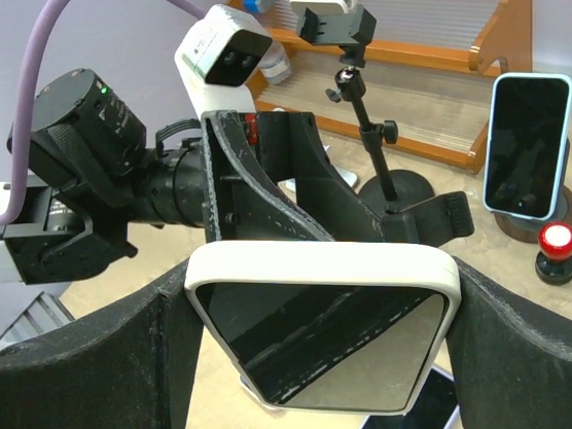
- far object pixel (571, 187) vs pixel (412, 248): pixel (571, 187)
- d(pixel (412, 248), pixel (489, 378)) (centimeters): 3.4
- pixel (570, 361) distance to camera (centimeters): 6.2
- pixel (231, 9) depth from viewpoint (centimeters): 27.7
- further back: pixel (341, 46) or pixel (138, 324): pixel (341, 46)
